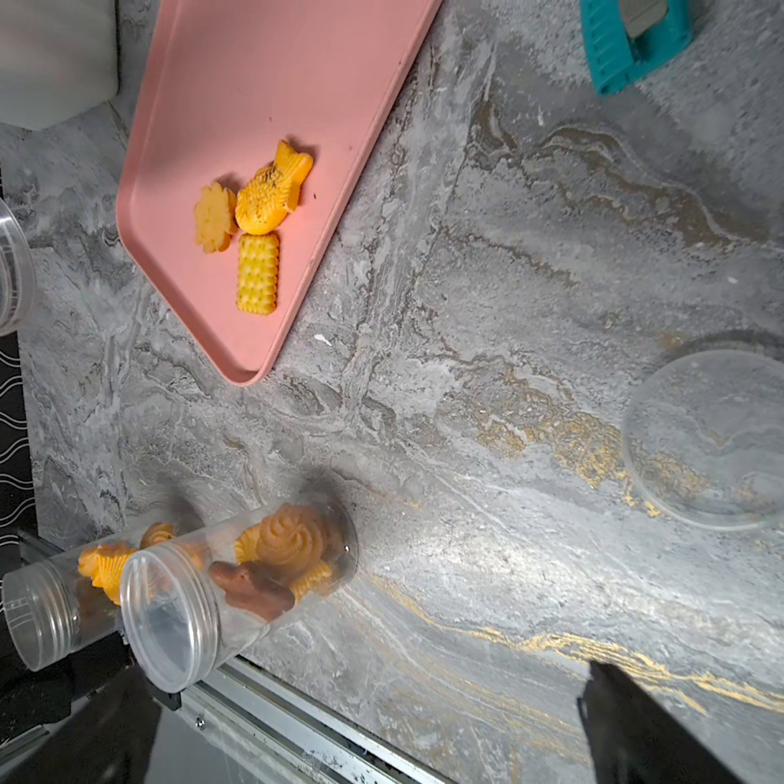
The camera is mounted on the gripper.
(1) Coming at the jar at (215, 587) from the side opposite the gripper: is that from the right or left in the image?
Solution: Left.
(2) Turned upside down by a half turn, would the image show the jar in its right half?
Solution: Yes.
